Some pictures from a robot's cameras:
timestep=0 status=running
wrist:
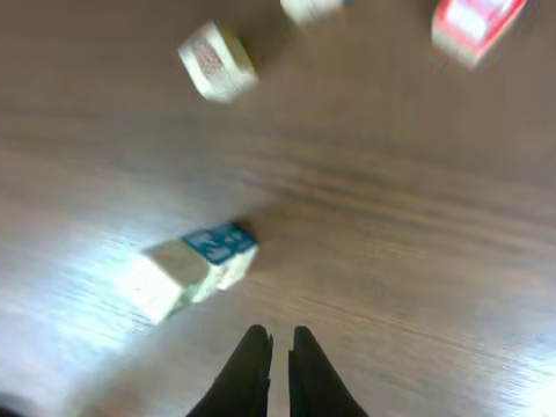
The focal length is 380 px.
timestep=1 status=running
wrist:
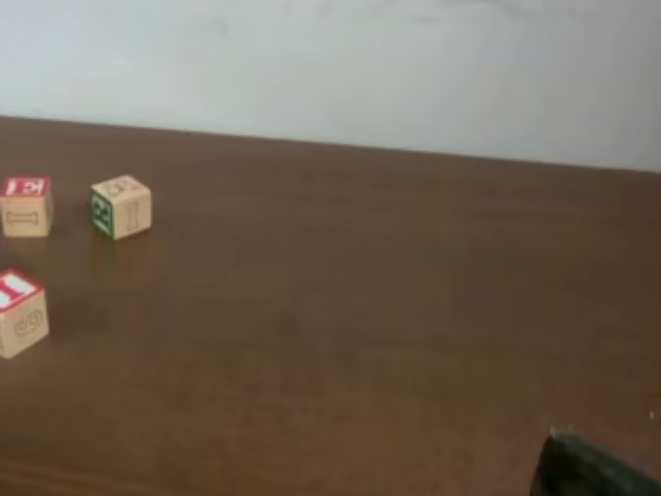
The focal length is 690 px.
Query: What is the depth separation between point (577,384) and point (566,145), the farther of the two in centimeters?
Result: 24.5 cm
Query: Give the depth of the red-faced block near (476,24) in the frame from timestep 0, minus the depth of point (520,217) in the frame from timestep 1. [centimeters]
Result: -37.4 cm
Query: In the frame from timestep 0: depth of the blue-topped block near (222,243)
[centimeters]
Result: 24.3 cm
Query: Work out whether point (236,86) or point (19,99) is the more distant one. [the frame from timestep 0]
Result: Point (19,99)
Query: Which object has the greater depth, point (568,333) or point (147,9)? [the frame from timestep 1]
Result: Point (147,9)
